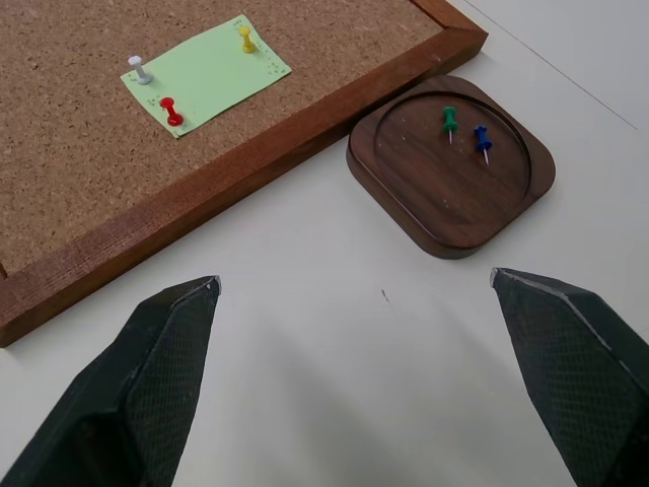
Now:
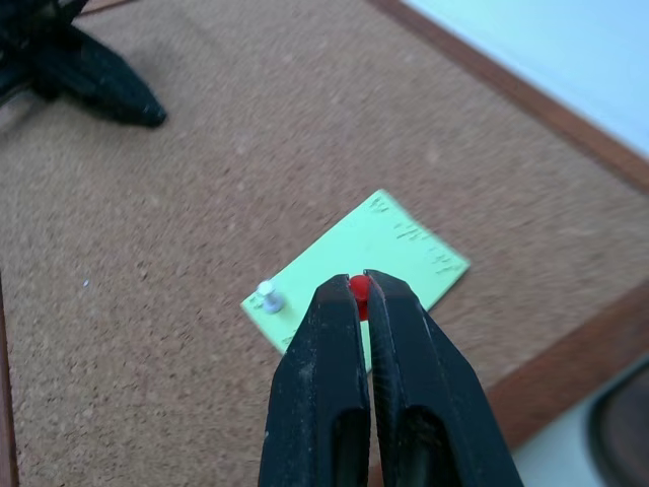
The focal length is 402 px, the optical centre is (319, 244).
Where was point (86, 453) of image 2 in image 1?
[12, 172]
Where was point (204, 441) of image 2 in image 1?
[100, 159]
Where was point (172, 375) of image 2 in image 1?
[71, 126]
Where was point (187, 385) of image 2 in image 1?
[83, 130]
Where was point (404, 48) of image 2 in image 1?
out of view
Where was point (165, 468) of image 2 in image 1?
[74, 174]
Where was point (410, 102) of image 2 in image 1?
out of view
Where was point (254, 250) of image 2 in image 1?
[126, 46]
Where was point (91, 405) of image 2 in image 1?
[9, 147]
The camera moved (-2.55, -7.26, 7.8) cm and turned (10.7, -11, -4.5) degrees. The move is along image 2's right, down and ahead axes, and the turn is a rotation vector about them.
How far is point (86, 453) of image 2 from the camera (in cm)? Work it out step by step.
In image 1: (12, 172)
Lens distortion: small
Corrected for the turn = (12, 172) rotated by (-10.7, 11, 4.5) degrees = (127, 234)
Disparity in y = 234 − 453 = -219 px
Pixels from centre = 234 − 244 = -10 px
Depth = (focal length × move down − pixels from centre × move ahead) / disparity = (402 × (-7.26) − (-10) × 7.8) / (-219) = (-2918.52 − (-78)) / (-219) = -2840.52 / (-219) = 13.0 cm
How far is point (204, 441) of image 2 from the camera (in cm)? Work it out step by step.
In image 1: (100, 159)
Lens distortion: small
Corrected for the turn = (100, 159) rotated by (-10.7, 11, 4.5) degrees = (199, 227)
Disparity in y = 227 − 441 = -214 px
Pixels from centre = 227 − 244 = -17 px
Depth = (focal length × move down − pixels from centre × move ahead) / disparity = (402 × (-7.26) − (-17) × 7.8) / (-214) = (-2918.52 − (-132.6)) / (-214) = -2785.92 / (-214) = 13.0 cm
